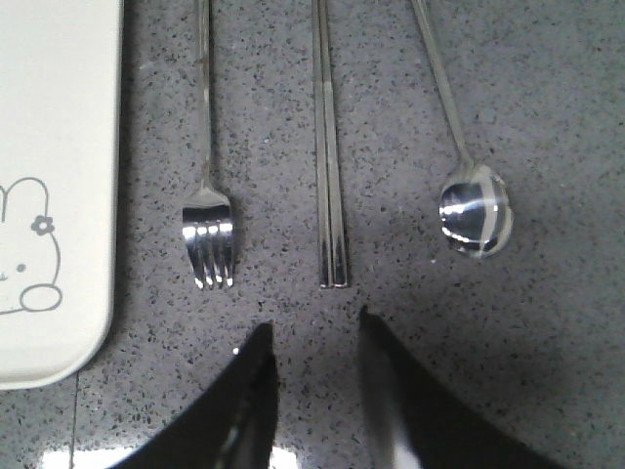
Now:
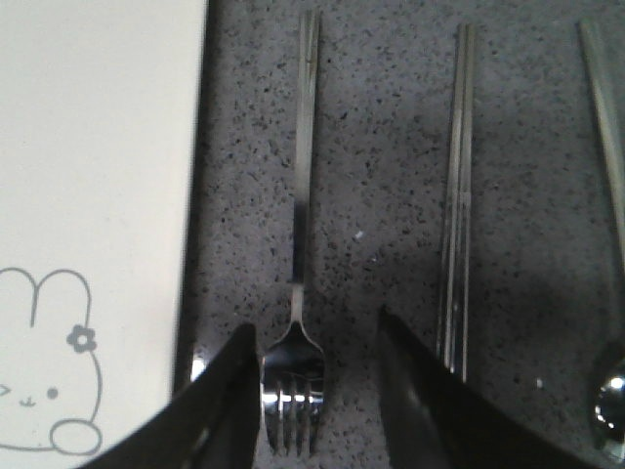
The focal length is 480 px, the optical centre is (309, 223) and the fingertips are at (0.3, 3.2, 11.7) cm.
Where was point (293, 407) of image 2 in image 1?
[209, 242]
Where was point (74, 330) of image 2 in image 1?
[36, 220]
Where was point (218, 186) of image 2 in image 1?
[142, 106]
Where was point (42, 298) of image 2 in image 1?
[10, 201]
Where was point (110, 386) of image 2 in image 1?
[67, 255]
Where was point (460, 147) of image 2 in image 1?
[320, 53]
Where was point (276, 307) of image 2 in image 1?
[194, 184]
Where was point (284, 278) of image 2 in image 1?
[199, 163]
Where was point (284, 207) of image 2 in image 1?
[194, 114]
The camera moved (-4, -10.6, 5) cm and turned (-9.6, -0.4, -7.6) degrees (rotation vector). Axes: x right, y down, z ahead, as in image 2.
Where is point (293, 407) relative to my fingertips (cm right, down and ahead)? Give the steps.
Match in image 1: (209, 242)
Lens distortion: small
With the camera's turn undone = (209, 242) rotated by (9.6, 0.4, 7.6) degrees = (215, 148)
Parallax in y = 148 - 407 = -259 px
Pixels from centre = 148 - 223 = -75 px
Depth = (focal length · move down - pixels from centre · move ahead) / parallax = (480 · (-10.6) - (-75) · 5) / (-259) = (-5088 - (-375)) / (-259) = -4713 / (-259) = 18.2 cm
Right of the camera = (x - centre x) · depth / focal length = (293 - 309) · 18.2 / 480 = -0.6 cm
Down from the camera = (y - centre y) · depth / focal length = (407 - 223) · 18.2 / 480 = 7.0 cm
From the fingertips = (right, down, depth) - fingertips = (-0.6, 7.0, 18.2) - (0.3, 3.2, 11.7) = (-0.9, 3.8, 6.5) cm
Between the fingers? no
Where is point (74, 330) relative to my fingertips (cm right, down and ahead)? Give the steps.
Match in image 1: (36, 220)
Lens distortion: small
With the camera's turn undone = (36, 220) rotated by (9.6, 0.4, 7.6) degrees = (43, 102)
Parallax in y = 102 - 330 = -228 px
Pixels from centre = 102 - 223 = -121 px
Depth = (focal length · move down - pixels from centre · move ahead) / parallax = (480 · (-10.6) - (-121) · 5) / (-228) = (-5088 - (-605)) / (-228) = -4483 / (-228) = 19.7 cm
Right of the camera = (x - centre x) · depth / focal length = (74 - 309) · 19.7 / 480 = -9.6 cm
Down from the camera = (y - centre y) · depth / focal length = (330 - 223) · 19.7 / 480 = 4.4 cm
From the fingertips = (right, down, depth) - fingertips = (-9.6, 4.4, 19.7) - (0.3, 3.2, 11.7) = (-9.9, 1.2, 8.0) cm
Between the fingers? no
